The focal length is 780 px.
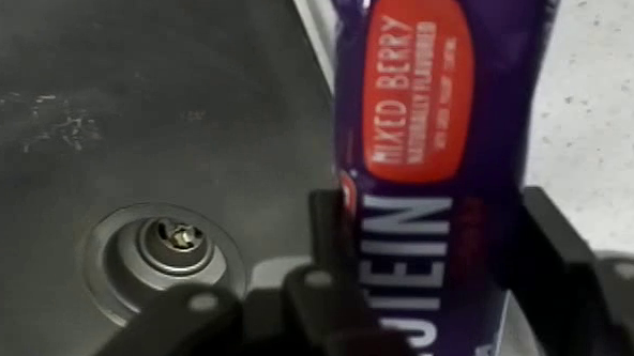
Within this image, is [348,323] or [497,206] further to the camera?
[497,206]

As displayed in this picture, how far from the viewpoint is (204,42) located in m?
0.442

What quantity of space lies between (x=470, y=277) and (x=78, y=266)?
43.0 centimetres

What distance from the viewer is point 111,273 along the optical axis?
1.806 ft

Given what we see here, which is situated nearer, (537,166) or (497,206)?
(497,206)

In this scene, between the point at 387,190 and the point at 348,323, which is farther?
the point at 387,190

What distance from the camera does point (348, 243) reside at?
0.145m

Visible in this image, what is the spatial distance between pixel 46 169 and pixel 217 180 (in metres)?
0.111

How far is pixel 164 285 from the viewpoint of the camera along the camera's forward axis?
57.3cm

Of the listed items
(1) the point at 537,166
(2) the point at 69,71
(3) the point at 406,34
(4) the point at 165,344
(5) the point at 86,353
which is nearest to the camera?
(4) the point at 165,344

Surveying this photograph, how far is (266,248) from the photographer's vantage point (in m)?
0.522

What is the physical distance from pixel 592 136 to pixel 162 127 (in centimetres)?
25.7

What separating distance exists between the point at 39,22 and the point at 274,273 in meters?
0.355

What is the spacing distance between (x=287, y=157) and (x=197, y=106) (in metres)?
0.064

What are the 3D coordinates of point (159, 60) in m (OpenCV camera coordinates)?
(-0.092, -0.069, 0.450)

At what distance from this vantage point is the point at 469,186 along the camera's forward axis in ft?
0.480

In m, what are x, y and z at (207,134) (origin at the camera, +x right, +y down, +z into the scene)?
(-0.068, -0.027, 0.476)

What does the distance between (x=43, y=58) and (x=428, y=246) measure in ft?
1.186

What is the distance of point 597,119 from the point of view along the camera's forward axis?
1.052ft

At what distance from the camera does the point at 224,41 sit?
1.448 ft

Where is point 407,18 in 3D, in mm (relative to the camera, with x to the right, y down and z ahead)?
(15, -27, 130)

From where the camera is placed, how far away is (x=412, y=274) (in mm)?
155

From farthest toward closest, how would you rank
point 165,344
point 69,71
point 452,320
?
1. point 69,71
2. point 452,320
3. point 165,344
